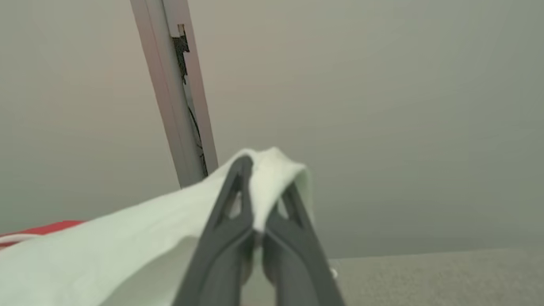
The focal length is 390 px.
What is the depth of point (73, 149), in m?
0.552
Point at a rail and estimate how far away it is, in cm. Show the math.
Position in the image: (158, 26)
Edge pixels: (138, 27), (190, 16)
Size in pixels = sqrt((190 - 138)**2 + (27 - 16)**2) = 53 px
Physical size ~ 6.7 cm
Distance = focal length * physical size / size in pixels = 390 * 6.7 / 53 = 49.3 cm
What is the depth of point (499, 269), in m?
0.304
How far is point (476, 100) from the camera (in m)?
0.483
